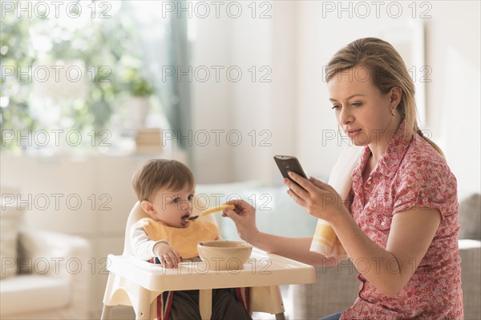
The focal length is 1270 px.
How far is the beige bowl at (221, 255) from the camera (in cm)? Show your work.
Opposite edges: (197, 250), (252, 250)
Real size ≈ 11.8 cm
Size in the image = 252 - 197 = 55 px
Depth = focal length * real size / size in the image = 1270 * 11.8 / 55 = 272.5 cm
